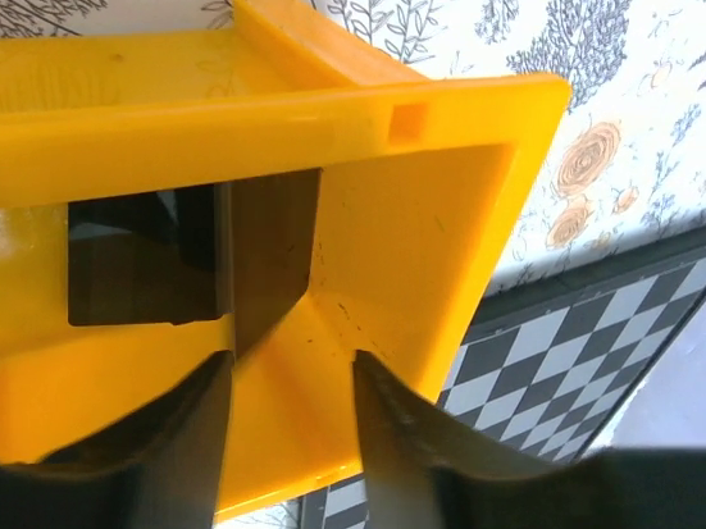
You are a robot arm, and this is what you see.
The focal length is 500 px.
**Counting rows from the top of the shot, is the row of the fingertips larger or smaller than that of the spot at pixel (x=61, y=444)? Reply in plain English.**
The row number is smaller for the fingertips.

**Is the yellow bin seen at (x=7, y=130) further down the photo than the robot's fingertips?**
No.

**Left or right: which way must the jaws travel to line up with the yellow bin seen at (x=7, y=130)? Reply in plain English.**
The yellow bin seen at (x=7, y=130)? left.

